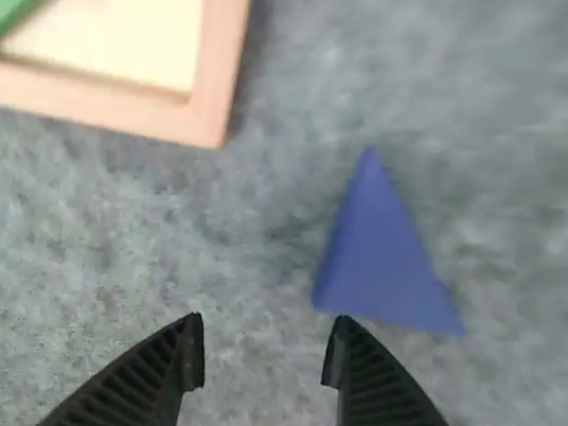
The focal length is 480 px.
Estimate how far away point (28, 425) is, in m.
0.181
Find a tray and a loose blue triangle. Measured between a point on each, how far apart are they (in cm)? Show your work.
Tray: at (208, 106), depth ≈ 12.3 cm
Loose blue triangle: at (378, 249), depth ≈ 13.9 cm
Offset in the image plane ≈ 6.1 cm
Depth offset = 13.9 - 12.3 = 1.6 cm
Straight-line distance = sqrt(offset in the image plane^2 + depth offset^2) = sqrt(6.1^2 + 1.6^2) = 6.3 cm
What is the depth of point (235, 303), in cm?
15.4
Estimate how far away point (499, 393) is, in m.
0.164
